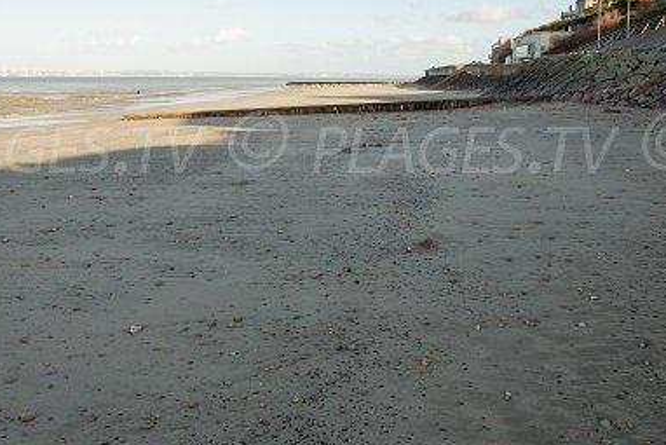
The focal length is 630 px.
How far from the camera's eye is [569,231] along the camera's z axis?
21.7 feet

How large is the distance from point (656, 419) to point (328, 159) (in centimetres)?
986

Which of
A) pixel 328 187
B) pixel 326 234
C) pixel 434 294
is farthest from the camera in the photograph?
pixel 328 187

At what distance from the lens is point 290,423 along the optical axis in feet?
10.7

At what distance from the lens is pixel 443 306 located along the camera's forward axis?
476 centimetres

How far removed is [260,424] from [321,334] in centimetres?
114

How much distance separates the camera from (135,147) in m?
15.5

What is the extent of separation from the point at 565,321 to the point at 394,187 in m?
5.21

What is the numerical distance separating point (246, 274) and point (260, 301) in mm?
658

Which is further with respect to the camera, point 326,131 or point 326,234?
point 326,131

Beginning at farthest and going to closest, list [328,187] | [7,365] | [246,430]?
[328,187], [7,365], [246,430]

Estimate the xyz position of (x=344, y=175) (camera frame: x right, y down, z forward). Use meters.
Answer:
(0.19, -0.81, 10.66)

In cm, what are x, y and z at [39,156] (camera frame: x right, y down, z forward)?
(-653, -147, 1366)

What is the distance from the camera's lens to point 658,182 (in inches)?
352

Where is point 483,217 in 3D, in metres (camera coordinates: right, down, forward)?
(1.73, -0.07, 7.32)

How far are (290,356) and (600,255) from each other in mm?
3279

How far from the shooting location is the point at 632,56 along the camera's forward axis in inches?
1056

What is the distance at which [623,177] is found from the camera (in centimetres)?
942

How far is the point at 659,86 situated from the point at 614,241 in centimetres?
1762

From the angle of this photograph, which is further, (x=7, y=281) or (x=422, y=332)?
(x=7, y=281)

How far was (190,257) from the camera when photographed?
20.1ft

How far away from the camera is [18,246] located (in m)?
6.51
